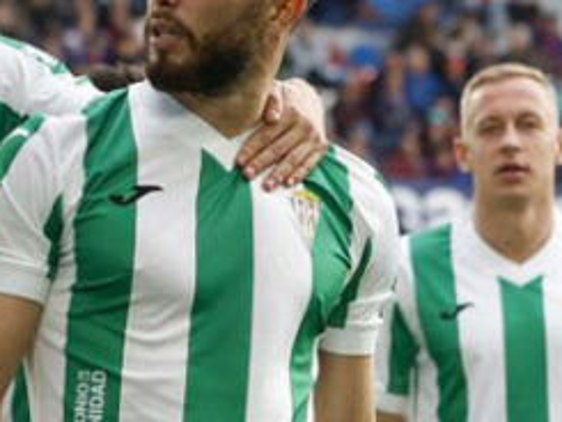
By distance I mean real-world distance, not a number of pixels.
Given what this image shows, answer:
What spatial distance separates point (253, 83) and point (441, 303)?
6.97 metres

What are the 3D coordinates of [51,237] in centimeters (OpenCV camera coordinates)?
(-43, 5, 1019)

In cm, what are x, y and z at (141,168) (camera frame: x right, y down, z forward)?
(-26, -8, 1034)

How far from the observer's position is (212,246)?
10.3 meters

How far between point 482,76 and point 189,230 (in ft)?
24.4

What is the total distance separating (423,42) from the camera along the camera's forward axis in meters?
62.1

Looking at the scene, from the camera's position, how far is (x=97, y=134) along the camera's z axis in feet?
34.1

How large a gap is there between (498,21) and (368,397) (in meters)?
56.2

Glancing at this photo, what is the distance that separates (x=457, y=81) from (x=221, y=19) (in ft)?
166

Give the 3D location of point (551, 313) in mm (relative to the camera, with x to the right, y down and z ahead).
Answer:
(849, 320, 17249)

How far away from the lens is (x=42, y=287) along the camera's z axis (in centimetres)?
1016

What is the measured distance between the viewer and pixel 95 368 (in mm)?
10180

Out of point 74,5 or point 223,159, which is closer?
point 223,159

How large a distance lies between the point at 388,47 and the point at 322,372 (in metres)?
53.1

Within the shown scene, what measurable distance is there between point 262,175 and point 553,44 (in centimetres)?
5471

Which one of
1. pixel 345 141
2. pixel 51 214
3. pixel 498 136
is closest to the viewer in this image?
pixel 51 214

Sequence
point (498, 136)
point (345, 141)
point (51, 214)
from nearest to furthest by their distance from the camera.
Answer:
point (51, 214), point (498, 136), point (345, 141)

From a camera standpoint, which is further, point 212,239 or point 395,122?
point 395,122

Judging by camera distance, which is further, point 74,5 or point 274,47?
point 74,5

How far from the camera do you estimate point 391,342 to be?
17.5 meters

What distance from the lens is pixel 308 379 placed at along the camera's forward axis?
1064 centimetres

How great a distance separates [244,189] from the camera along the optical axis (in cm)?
1047

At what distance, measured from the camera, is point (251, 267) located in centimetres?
1035
